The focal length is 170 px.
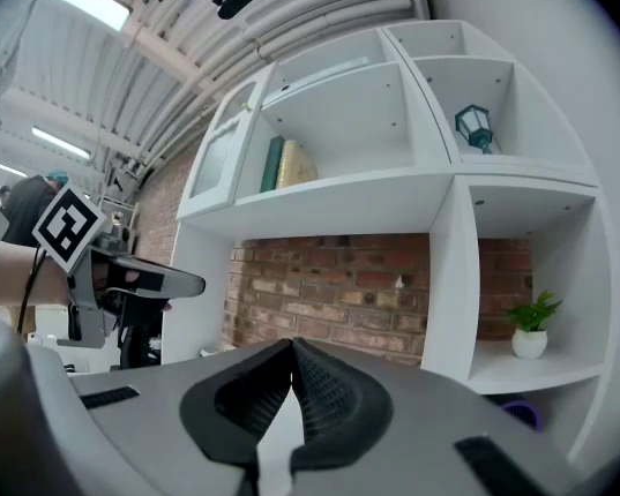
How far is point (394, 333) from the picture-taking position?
45.7 cm

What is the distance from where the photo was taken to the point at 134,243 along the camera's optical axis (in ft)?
6.00

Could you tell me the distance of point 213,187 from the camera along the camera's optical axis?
0.44 meters

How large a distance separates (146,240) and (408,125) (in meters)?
2.54

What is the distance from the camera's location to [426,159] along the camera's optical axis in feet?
0.96

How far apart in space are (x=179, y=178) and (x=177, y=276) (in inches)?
77.07

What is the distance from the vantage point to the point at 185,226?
1.706 feet

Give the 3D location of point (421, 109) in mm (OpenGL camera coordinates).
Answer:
(206, 247, -240)

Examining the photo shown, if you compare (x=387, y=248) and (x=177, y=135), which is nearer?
(x=387, y=248)

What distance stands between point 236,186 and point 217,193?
0.06 m

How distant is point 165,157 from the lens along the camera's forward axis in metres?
1.87

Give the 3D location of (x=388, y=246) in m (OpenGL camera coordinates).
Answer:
(0.243, 0.006, -0.523)

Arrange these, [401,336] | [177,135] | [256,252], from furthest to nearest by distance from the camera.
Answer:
[177,135] > [256,252] > [401,336]

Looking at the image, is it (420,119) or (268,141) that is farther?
(268,141)

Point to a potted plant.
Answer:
(529,327)

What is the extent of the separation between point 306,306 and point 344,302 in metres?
0.14

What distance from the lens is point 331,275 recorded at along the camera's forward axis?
0.58m

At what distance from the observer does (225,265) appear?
68.4 cm
